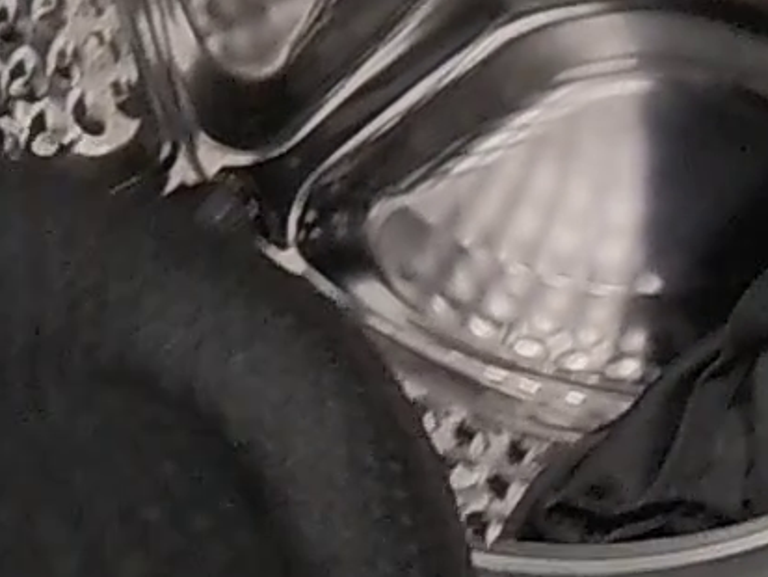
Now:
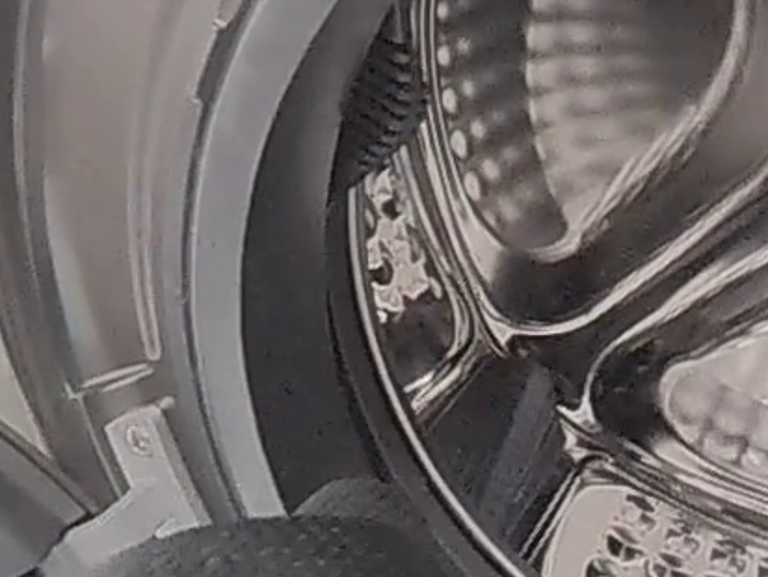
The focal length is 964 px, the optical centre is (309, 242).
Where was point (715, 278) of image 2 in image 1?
[417, 90]
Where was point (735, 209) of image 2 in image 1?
[436, 8]
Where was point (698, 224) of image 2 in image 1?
[400, 28]
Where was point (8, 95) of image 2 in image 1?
out of view
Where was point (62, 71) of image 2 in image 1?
out of view
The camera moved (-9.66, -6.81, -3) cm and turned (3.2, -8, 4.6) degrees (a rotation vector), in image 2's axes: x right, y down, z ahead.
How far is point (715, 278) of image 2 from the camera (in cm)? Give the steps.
Same point in image 1: (417, 90)
Lens distortion: too large to triangulate
Depth ≈ 47.1 cm
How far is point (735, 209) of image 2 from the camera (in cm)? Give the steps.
Same point in image 1: (436, 8)
Lens distortion: too large to triangulate
Depth ≈ 44.6 cm
